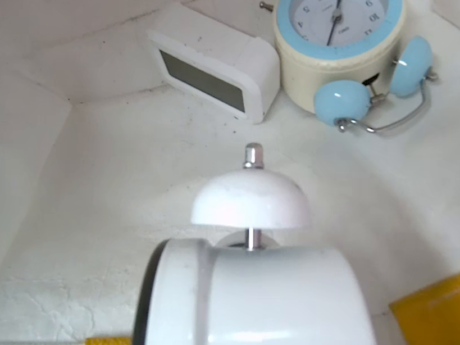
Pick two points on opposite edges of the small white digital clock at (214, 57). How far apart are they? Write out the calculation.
True size: about 5.0 cm
Opposite edges: (197, 94), (230, 26)
Size in pixels = sqrt((230 - 197)^2 + (94 - 26)^2) = 76 px
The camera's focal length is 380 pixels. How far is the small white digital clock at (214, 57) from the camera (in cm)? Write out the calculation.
Distance = focal length * true size / size in pixels = 380 * 5.0 / 76 = 25.0 cm
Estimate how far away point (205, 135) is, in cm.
27.1
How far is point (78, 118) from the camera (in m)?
0.28
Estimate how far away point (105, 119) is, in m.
0.28
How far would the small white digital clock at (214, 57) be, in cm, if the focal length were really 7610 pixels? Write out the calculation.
Distance = focal length * true size / size in pixels = 7610 * 5.0 / 76 = 500.7 cm
